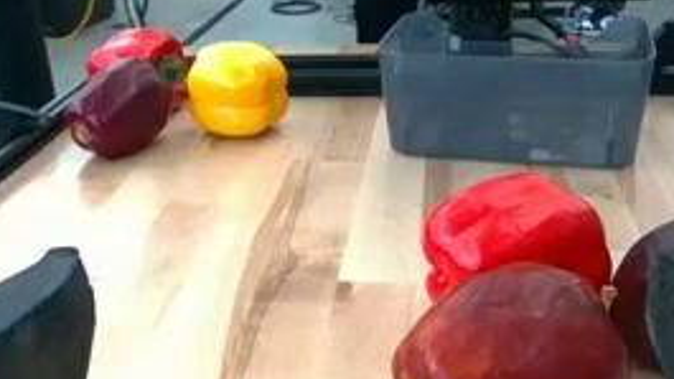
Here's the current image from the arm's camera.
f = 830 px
Which of the dark maroon pepper at pixel (123, 105) and the red pepper at pixel (517, 220) is at the greater distance from the camera? dark maroon pepper
How wide is the dark maroon pepper at pixel (123, 105), so I know how far to open the claw? [inches] No need to be exact. Number only. 3
